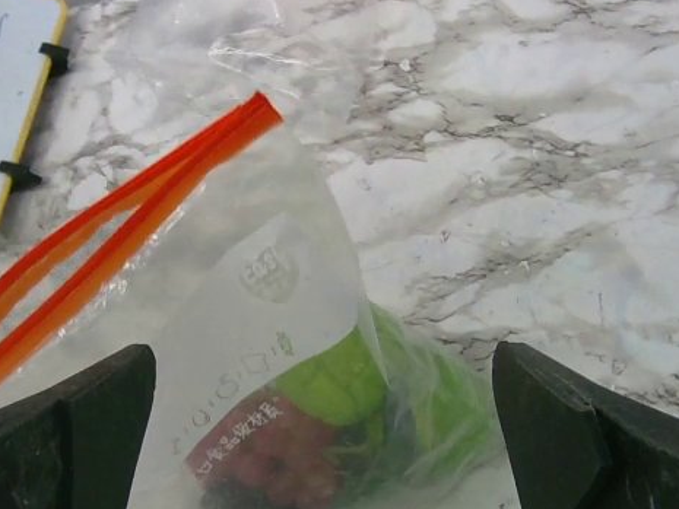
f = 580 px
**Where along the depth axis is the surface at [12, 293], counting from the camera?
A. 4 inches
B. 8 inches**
B

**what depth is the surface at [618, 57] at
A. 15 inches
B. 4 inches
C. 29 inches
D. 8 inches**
A

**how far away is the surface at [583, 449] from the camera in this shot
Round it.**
4 inches

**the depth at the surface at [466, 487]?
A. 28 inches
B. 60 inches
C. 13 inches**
C

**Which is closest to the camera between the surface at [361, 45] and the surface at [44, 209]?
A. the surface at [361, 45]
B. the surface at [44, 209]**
A

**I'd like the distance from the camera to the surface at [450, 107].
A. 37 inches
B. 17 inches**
B

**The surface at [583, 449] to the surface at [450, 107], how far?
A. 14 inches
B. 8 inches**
A

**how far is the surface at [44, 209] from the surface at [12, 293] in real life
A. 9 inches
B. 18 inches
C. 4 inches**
B

